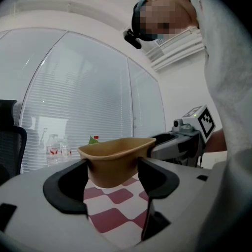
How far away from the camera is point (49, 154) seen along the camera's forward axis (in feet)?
0.882

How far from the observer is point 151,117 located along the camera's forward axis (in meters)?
1.257

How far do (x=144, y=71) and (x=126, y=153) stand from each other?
1.814 m

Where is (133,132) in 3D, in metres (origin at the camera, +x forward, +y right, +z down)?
(0.918, 0.088, 0.075)

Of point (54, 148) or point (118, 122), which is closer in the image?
point (54, 148)

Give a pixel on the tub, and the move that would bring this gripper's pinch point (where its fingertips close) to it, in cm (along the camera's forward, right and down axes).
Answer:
(115, 157), offset (-2.9, -0.3, -1.5)

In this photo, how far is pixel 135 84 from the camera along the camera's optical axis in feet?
3.545

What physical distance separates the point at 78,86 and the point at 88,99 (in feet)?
0.491

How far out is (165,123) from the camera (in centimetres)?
171.7

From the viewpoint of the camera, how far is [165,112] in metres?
1.737

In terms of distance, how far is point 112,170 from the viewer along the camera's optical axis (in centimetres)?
8.1

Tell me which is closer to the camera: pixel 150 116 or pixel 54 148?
pixel 54 148

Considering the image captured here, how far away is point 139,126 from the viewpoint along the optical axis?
1009 mm

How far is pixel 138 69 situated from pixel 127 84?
0.617m

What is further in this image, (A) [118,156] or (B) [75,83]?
(B) [75,83]

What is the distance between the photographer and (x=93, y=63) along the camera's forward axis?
637 millimetres

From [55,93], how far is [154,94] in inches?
64.06

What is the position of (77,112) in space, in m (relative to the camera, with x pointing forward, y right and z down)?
(0.514, -0.385, -0.106)
